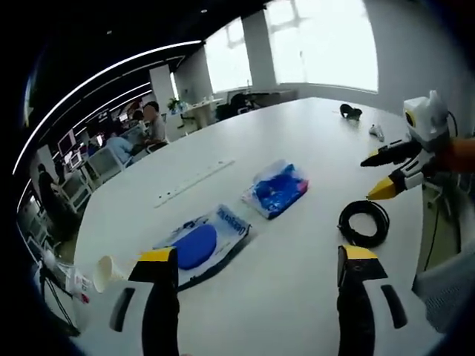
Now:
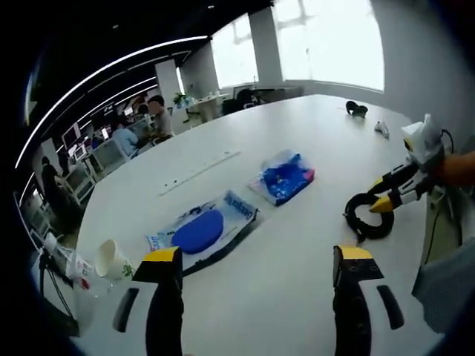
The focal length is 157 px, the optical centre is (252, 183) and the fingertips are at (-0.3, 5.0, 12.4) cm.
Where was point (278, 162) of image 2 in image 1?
[271, 174]
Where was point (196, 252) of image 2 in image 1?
[190, 268]
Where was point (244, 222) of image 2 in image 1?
[237, 238]
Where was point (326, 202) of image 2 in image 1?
[320, 211]
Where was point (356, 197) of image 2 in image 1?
[350, 206]
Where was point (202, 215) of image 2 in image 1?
[196, 229]
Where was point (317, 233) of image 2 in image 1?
[311, 245]
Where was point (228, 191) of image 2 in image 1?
[220, 206]
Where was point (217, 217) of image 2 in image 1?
[211, 232]
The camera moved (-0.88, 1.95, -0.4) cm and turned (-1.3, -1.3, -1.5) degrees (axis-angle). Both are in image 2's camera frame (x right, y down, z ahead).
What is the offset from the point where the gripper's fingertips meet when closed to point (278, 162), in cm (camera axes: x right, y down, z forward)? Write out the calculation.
Same point in image 1: (271, 174)
Lens distortion: small
Without the rotation = (271, 174) rotated by (1.3, 1.3, 1.5) degrees = (275, 171)
Shift in y = 171 - 162 = 9 px, too small to triangulate
Depth ≈ 34.9 cm
Right of the camera = (x - centre x) · depth / focal length = (278 - 252) · 34.9 / 157 = 5.8 cm
Down from the camera = (y - centre y) · depth / focal length = (162 - 183) · 34.9 / 157 = -4.7 cm
From the fingertips = (right, down, depth) - fingertips = (5.8, -4.7, 34.9) - (-0.3, 5.0, 12.4) = (6.1, -9.7, 22.5) cm
Would closing now pinch that exact spot? no
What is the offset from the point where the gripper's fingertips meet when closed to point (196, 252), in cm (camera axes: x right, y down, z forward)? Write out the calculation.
Same point in image 1: (190, 268)
Lens distortion: too large to triangulate
Depth ≈ 23.4 cm
Right of the camera ≈ -9.5 cm
Down from the camera ≈ 11.7 cm
From the fingertips = (right, down, depth) - fingertips = (-9.5, 11.7, 23.4) - (-0.3, 5.0, 12.4) = (-9.2, 6.7, 11.0) cm
Would closing now pinch that exact spot? no
